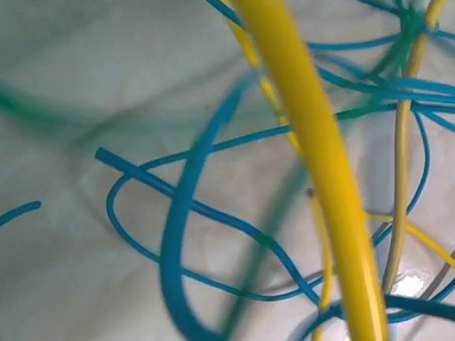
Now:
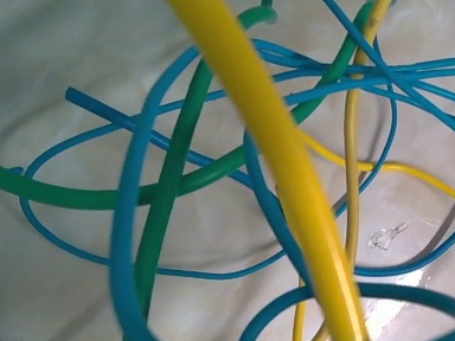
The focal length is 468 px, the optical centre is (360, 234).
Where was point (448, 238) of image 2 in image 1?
[439, 293]
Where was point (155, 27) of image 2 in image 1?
[176, 84]
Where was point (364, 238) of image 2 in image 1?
hidden
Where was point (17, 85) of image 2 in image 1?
[43, 137]
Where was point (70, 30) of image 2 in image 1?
[96, 85]
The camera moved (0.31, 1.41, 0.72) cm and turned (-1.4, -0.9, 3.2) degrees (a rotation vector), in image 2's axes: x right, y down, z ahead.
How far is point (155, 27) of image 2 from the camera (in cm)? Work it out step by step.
Same point in image 1: (176, 84)
Lens distortion: small
Without the rotation = (176, 84) rotated by (1.4, 0.9, -3.2) degrees = (175, 83)
Disparity in y = 83 - 27 = 56 px
Pixels from centre = 83 - 234 = -151 px
Depth = (focal length × move down - pixels from centre × move ahead) / disparity = (468 × 1.41 - (-151) × 0.72) / 56 = (659.88 - (-108.72)) / 56 = 768.6 / 56 = 13.7 cm
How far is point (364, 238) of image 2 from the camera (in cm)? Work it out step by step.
Same point in image 1: hidden, so can't triangulate
Depth ≈ 16.5 cm
